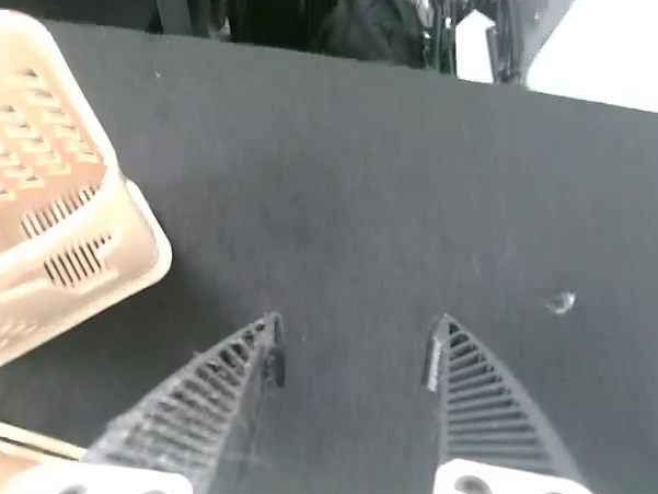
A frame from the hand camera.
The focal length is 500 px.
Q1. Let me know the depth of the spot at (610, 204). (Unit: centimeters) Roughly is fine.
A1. Approximately 34cm.

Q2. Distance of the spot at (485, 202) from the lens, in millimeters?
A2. Approximately 336mm.

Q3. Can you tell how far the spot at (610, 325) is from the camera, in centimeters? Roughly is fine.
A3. Approximately 31cm.

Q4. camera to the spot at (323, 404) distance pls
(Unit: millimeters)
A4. Approximately 287mm.

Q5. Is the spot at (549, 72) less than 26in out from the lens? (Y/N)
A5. N.

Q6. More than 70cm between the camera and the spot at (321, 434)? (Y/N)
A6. N.

